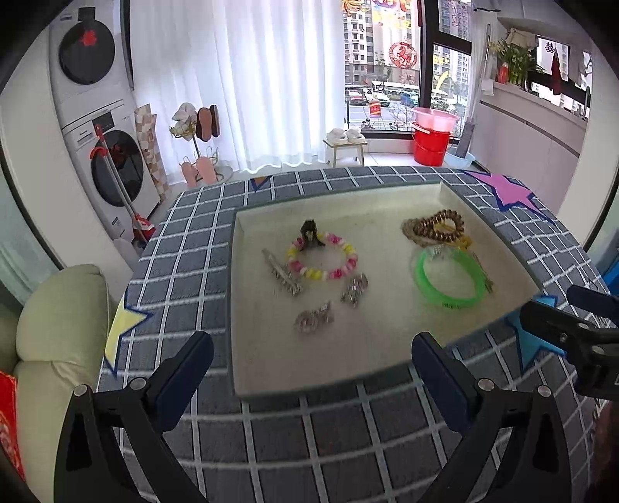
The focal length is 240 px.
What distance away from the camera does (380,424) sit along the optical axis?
0.134 metres

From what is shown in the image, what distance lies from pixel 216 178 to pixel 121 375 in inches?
66.28

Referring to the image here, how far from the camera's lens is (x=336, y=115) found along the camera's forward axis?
1.493m

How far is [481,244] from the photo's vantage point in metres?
0.243

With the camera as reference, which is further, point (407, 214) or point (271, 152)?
point (271, 152)

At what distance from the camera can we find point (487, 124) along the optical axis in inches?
51.12

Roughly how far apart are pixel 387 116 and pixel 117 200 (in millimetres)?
2066

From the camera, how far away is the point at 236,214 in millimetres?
267

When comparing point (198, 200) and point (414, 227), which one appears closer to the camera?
point (414, 227)

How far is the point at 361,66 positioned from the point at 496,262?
6.119 ft

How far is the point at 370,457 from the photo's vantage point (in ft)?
0.387

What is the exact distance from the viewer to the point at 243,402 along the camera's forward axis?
15.1cm

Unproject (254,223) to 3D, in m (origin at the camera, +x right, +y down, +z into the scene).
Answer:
(-0.068, -0.049, 0.276)

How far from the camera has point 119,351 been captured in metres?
0.176

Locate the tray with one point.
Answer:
[248,387]

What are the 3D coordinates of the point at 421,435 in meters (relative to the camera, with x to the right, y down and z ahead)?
(0.077, 0.120, 0.123)

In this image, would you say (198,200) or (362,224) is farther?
(198,200)

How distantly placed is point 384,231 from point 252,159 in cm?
171.7
